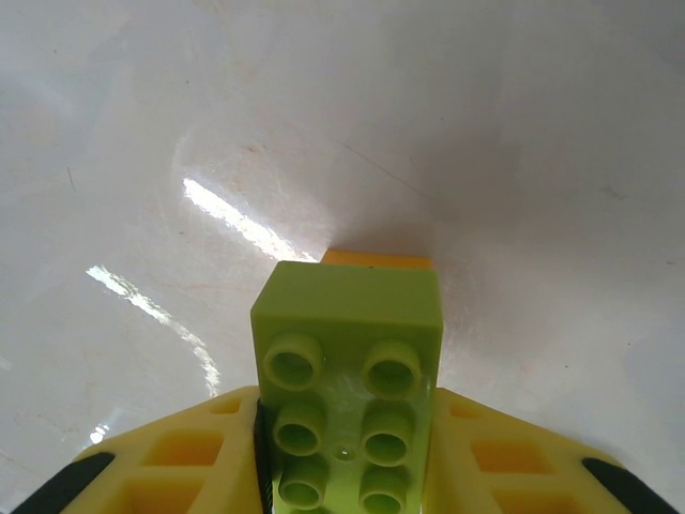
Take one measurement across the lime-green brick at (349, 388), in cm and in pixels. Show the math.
Actual span ≈ 3.1 cm
Endpoints: (260, 388), (434, 388)
Span in pixels = 434 − 260 = 174 px
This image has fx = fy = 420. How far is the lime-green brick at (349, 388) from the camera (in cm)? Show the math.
Distance from the camera = focal length × actual span / span in pixels = 420 × 3.1 / 174 = 7.5 cm
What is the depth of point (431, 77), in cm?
10.1
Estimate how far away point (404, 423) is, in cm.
7.3
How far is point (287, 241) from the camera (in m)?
0.13
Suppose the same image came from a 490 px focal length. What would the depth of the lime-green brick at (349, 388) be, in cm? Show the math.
Distance from the camera = focal length × actual span / span in pixels = 490 × 3.1 / 174 = 8.7 cm
